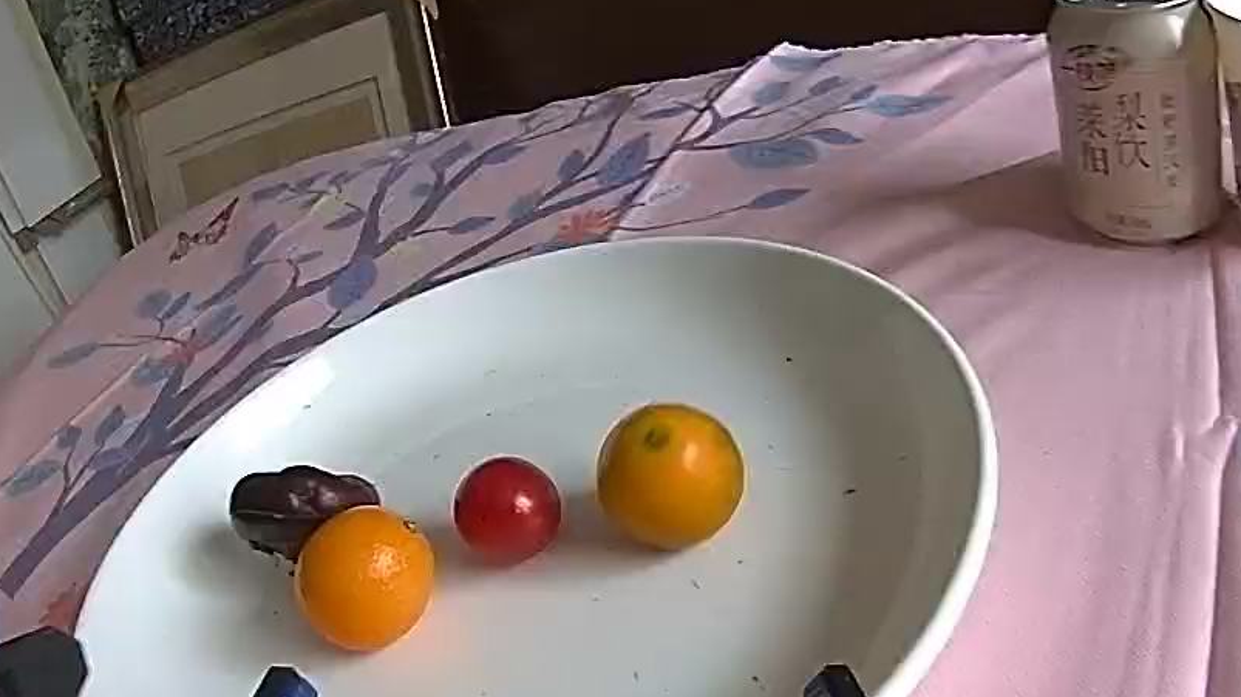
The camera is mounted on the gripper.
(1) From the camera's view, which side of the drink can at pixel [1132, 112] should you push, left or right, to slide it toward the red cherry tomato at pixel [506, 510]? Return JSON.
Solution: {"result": "right"}
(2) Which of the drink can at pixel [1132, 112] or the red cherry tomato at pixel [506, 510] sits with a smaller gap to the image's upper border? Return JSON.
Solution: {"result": "the drink can"}
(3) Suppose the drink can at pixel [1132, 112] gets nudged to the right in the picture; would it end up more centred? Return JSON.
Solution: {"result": "no"}
